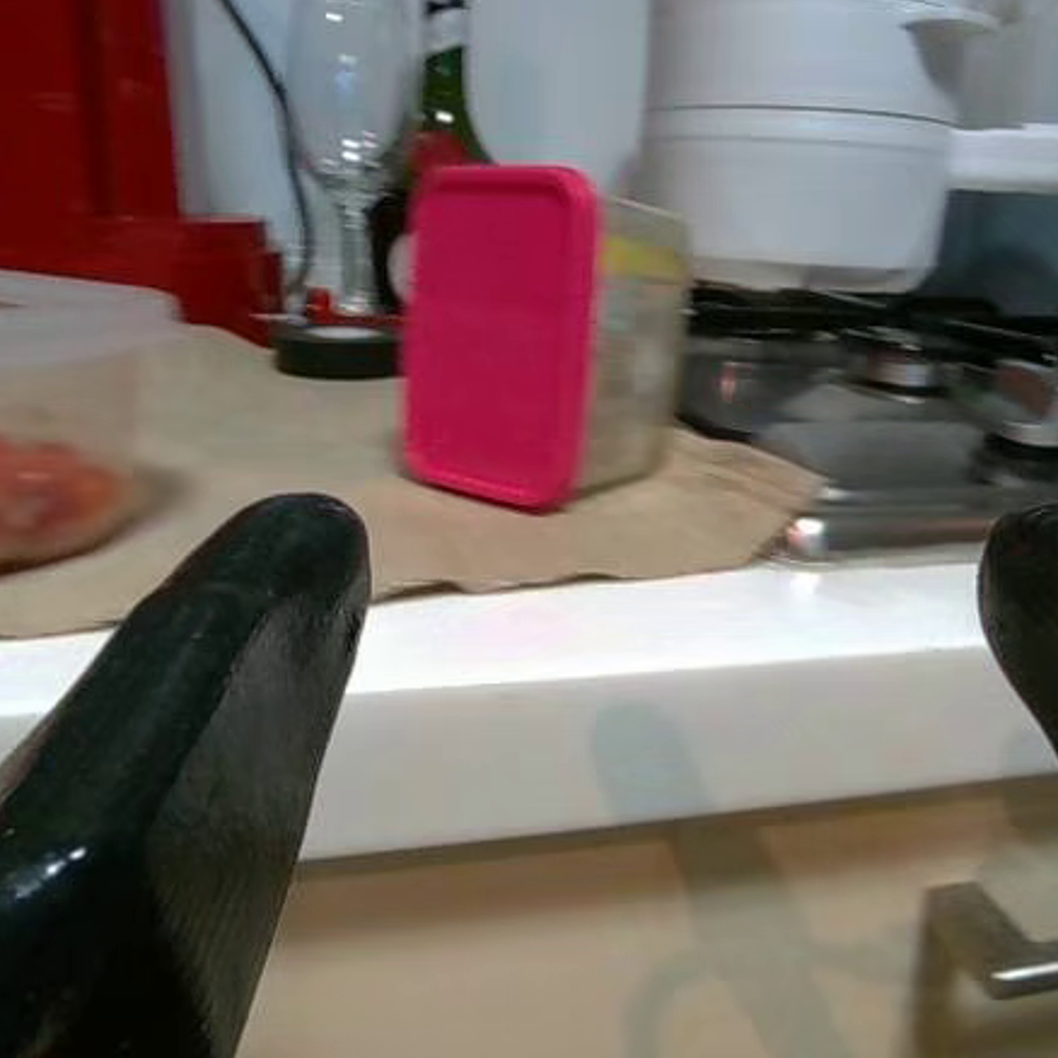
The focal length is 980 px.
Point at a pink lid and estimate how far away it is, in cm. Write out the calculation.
Position in the image: (496, 344)
Opposite edges: (488, 498), (510, 168)
Size in the image = √((510 − 488)² + (498 − 168)²) = 331 px
Physical size ≈ 9.1 cm
Depth = focal length × physical size ÷ size in the image = 980 × 9.1 ÷ 331 = 26.9 cm
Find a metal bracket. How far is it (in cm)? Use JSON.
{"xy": [986, 943], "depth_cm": 23.3}
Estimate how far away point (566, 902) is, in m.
0.216
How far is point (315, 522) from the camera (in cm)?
9.1
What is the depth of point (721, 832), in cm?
21.8
